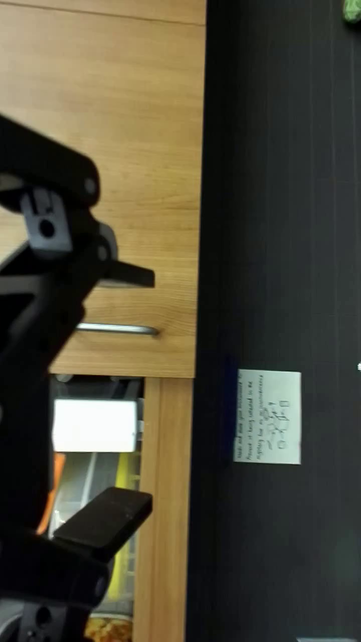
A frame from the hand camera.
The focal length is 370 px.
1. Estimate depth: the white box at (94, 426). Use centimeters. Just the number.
45.8
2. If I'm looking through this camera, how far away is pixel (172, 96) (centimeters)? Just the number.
47.5
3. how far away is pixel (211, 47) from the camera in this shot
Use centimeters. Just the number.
76.0
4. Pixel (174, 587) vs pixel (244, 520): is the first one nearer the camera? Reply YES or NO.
YES
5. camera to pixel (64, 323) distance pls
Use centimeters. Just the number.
9.0
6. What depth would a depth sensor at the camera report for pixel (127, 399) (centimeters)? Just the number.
46.8
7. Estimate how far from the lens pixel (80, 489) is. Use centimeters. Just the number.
48.3
